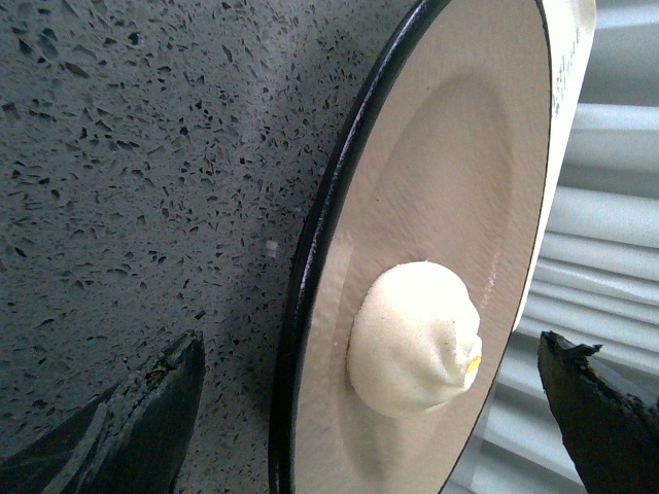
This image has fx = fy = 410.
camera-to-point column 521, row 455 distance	0.596 m.
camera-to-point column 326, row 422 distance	0.112 m.
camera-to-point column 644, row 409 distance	0.072 m.
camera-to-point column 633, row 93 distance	0.525 m.
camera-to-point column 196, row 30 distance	0.097 m.
